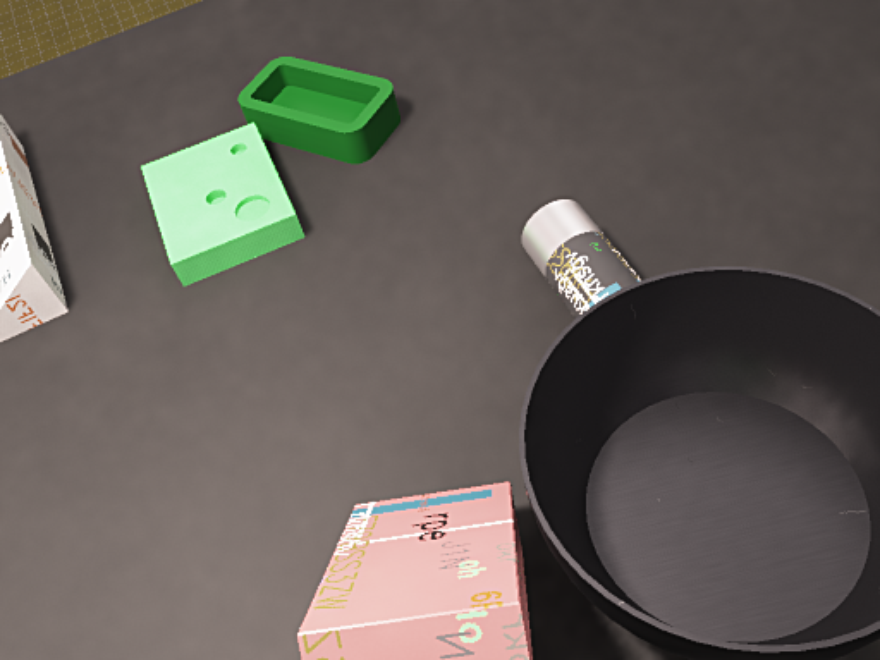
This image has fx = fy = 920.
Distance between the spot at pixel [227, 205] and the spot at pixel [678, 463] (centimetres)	26.1
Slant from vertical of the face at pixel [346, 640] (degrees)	45
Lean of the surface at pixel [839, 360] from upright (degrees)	19
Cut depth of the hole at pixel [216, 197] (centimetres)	0.6
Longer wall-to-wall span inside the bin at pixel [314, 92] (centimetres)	7.1
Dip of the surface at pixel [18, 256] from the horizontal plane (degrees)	35
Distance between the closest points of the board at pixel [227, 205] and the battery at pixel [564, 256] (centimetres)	11.8
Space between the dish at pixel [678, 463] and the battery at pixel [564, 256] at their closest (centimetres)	2.0
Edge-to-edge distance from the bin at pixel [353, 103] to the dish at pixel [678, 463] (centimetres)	19.7
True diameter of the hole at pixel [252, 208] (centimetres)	1.9
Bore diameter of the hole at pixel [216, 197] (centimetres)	1.1
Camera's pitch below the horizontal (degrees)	52
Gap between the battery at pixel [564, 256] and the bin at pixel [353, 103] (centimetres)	12.0
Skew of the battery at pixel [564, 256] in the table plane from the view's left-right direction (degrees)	66
